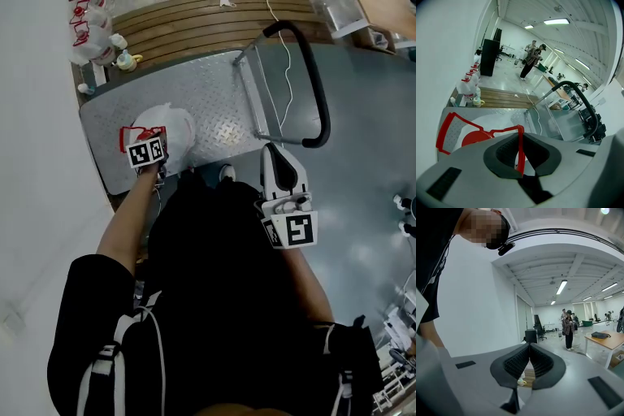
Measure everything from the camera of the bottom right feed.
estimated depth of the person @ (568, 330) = 71.0 inches
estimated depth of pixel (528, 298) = 147.1 inches
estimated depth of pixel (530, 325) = 170.5 inches
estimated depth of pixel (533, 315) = 199.6 inches
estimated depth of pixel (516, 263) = 55.2 inches
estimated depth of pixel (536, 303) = 197.6 inches
